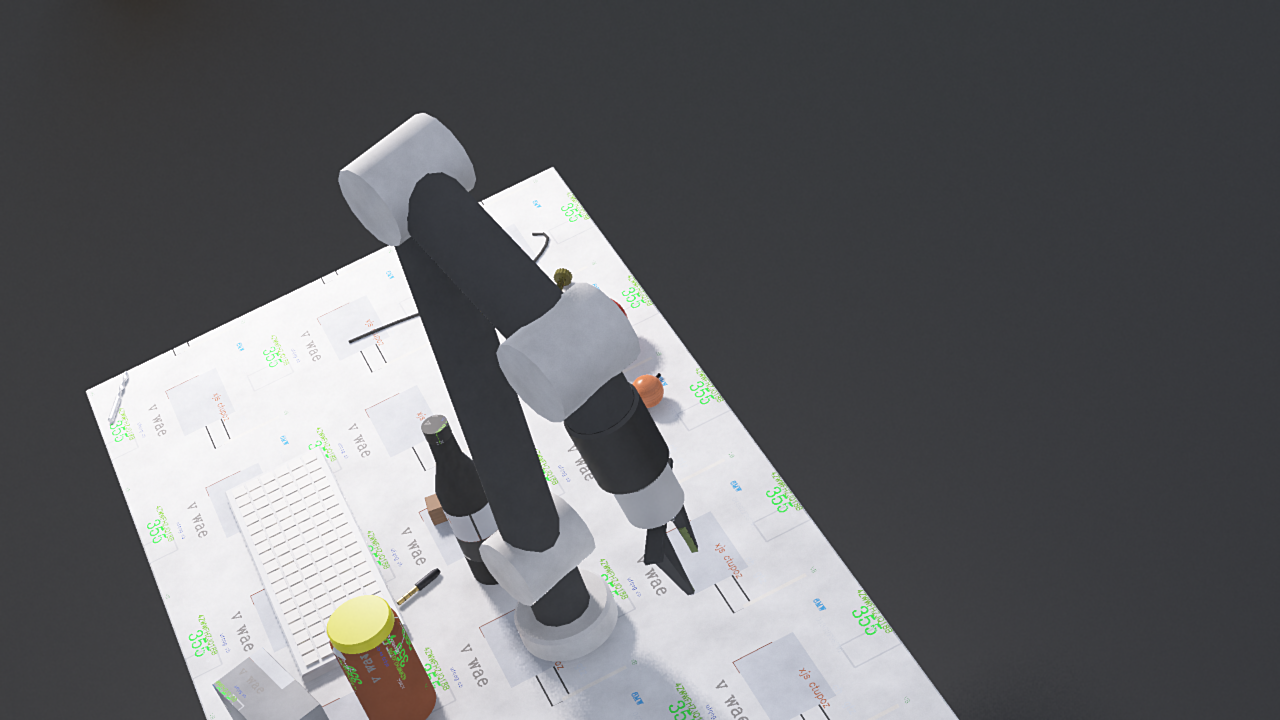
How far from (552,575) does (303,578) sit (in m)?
0.400

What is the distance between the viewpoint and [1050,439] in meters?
3.901

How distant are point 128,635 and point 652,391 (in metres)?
1.649

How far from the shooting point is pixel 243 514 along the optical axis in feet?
9.486

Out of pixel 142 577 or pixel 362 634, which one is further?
pixel 142 577

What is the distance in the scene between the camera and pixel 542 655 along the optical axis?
2597 millimetres

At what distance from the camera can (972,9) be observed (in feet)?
15.886

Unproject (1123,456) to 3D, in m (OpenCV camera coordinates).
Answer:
(0.778, 0.155, 3.830)

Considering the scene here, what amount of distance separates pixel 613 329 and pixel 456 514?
65.5cm

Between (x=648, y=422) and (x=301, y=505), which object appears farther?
(x=301, y=505)

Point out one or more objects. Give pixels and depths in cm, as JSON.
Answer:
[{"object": "ball", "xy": [649, 389], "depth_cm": 283.6}, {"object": "bolt", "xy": [562, 277], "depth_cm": 306.7}]

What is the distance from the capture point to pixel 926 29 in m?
4.834

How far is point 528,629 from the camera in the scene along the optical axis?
2599 mm

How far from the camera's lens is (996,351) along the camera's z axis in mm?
4087

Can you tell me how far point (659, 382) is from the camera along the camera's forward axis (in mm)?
2848

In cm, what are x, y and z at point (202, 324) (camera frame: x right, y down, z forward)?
(-87.3, -7.1, 475.2)

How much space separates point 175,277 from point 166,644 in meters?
1.042

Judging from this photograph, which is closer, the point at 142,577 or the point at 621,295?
the point at 621,295
